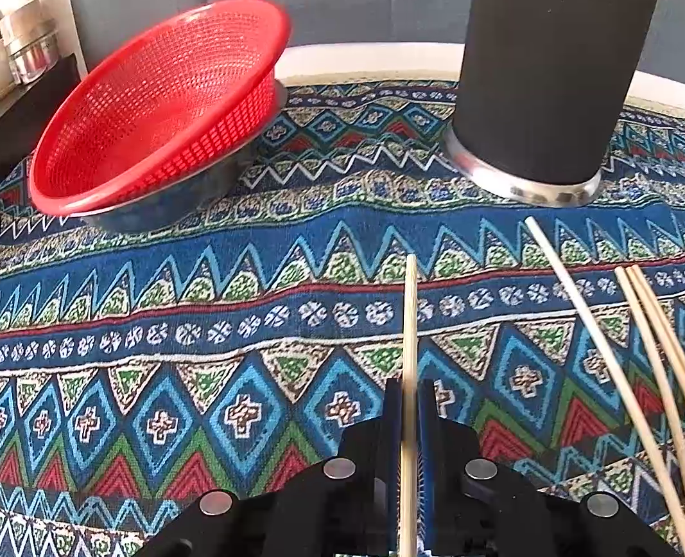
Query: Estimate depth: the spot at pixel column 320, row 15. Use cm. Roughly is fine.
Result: The depth is 38 centimeters.
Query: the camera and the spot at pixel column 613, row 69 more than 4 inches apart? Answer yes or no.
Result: yes
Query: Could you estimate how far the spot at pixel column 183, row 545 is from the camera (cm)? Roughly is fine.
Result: Its depth is about 6 centimeters.
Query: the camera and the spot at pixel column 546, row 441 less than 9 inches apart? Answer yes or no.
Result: yes
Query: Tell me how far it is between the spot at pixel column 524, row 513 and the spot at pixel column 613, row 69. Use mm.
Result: Estimated: 211 millimeters.
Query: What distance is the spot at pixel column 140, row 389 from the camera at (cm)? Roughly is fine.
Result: Roughly 15 centimeters from the viewpoint.
